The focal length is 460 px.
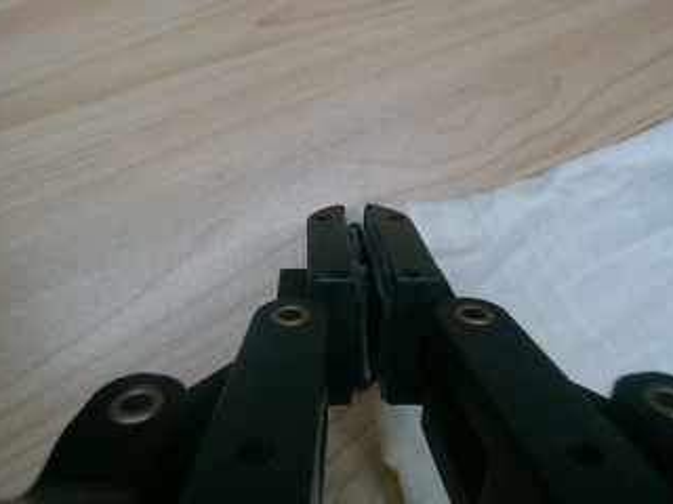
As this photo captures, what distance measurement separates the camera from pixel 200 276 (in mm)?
121

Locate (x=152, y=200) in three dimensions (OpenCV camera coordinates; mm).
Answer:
(-52, -15, 127)

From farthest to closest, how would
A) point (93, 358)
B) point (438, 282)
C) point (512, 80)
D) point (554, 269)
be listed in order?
point (512, 80) → point (554, 269) → point (93, 358) → point (438, 282)

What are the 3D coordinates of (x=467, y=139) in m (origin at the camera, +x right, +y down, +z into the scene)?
(0.041, -0.035, 0.144)

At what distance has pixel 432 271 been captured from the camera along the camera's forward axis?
0.084m

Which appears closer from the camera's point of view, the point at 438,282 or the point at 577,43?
the point at 438,282

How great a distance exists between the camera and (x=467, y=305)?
3.09 inches

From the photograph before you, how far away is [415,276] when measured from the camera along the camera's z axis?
8.4 centimetres

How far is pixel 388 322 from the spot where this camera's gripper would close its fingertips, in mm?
30

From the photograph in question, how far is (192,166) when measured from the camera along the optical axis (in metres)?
0.132

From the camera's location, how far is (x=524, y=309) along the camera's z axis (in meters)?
0.125

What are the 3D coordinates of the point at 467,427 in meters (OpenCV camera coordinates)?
(0.019, 0.025, 0.066)

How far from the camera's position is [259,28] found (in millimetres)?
153

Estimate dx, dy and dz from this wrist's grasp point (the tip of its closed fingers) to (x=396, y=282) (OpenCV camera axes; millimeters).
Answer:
(4, 3, -30)

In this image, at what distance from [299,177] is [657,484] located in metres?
0.107

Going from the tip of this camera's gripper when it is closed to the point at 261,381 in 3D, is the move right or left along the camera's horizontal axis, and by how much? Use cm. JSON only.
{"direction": "left", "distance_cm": 1.6}

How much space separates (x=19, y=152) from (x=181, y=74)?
0.174 feet

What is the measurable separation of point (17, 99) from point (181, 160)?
5.5 centimetres

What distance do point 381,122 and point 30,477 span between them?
13.1 cm

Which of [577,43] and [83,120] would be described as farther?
[577,43]

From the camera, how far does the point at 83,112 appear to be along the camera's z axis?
0.135 m

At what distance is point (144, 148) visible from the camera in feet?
0.436

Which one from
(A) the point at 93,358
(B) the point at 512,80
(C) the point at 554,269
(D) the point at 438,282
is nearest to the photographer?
(D) the point at 438,282

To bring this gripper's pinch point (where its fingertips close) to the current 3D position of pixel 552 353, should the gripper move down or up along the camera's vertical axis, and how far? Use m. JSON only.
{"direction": "down", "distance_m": 0.025}

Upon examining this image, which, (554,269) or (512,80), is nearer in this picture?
(554,269)

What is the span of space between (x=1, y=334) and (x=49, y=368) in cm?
1.6

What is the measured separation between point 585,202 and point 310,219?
87mm
